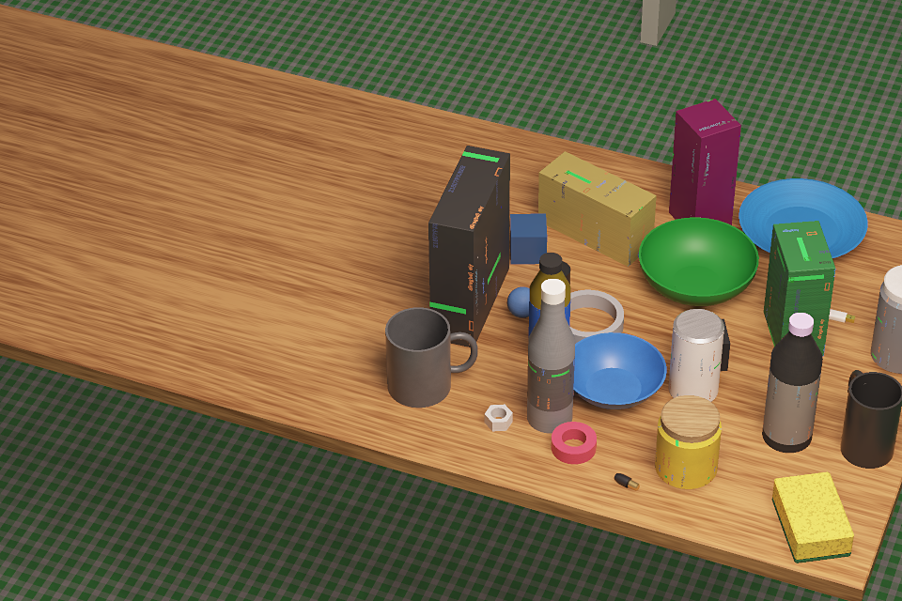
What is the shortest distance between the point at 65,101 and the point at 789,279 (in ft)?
3.939

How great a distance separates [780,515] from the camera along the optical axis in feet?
9.480

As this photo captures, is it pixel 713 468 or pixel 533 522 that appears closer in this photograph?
pixel 713 468

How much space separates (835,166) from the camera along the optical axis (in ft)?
15.996

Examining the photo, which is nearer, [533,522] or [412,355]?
[412,355]

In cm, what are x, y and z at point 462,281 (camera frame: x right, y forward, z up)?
(1.6, 306.0, 2.6)

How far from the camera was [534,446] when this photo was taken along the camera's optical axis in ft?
9.838

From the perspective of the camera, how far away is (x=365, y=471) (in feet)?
13.885

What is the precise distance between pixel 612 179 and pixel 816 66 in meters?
2.003

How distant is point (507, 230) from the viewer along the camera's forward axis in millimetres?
3197

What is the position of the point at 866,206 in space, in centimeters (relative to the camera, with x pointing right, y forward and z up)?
(86.1, 477.9, 19.6)

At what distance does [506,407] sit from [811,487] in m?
0.414

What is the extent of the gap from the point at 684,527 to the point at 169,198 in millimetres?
960

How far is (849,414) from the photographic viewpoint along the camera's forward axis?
2.929 m

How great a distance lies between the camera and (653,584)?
402.6cm

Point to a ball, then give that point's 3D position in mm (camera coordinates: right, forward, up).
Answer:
(519, 301), at (93, 3152, -2)

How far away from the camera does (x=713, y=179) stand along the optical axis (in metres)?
3.238

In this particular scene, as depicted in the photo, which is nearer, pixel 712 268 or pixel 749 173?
pixel 712 268

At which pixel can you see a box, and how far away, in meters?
(799, 279), 3.017 meters
